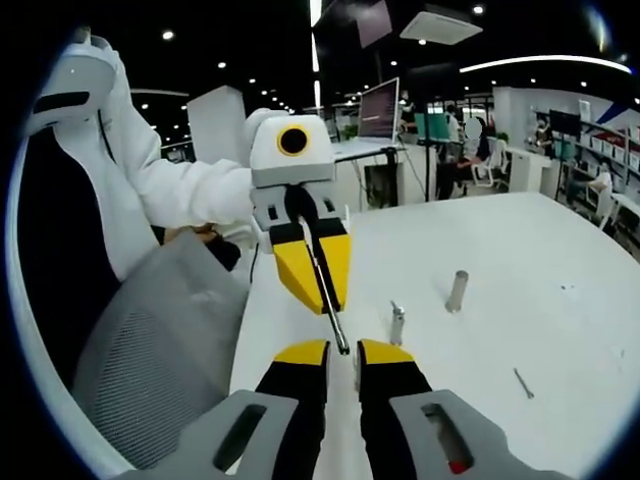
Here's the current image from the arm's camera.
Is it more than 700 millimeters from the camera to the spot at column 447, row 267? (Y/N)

N

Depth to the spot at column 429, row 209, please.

Approximately 577 millimeters

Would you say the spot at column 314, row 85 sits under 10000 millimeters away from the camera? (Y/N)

Y

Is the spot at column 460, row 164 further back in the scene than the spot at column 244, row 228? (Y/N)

Y

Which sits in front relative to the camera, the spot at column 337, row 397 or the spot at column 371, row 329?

The spot at column 337, row 397

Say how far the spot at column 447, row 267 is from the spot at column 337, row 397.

Approximately 295 millimeters

